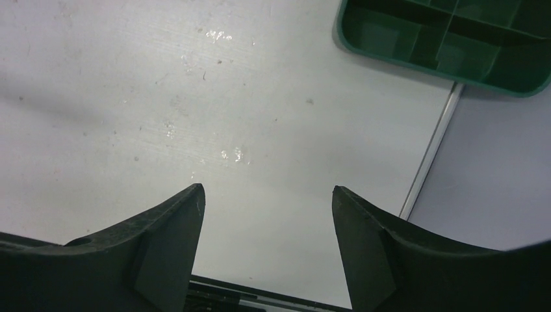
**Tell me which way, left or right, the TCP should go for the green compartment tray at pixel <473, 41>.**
right

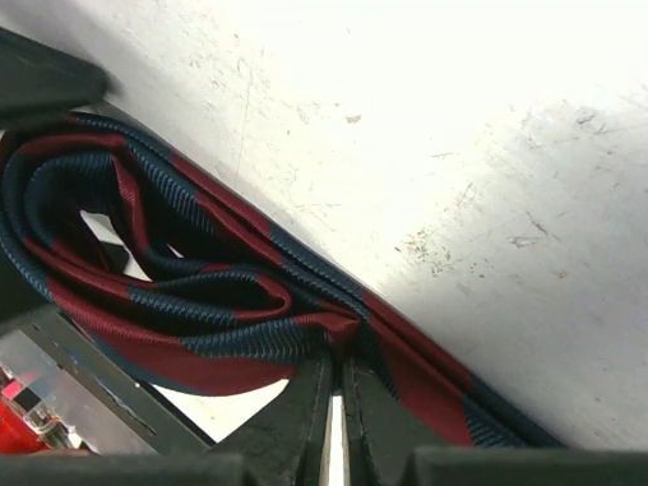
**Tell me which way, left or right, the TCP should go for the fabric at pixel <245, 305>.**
left

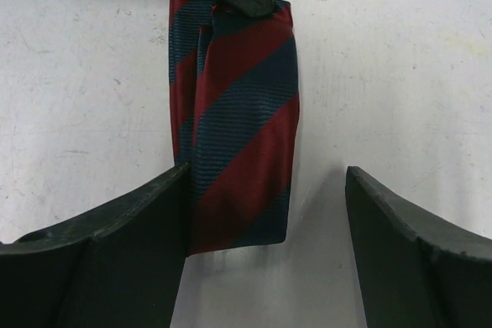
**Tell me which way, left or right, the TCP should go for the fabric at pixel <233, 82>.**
left

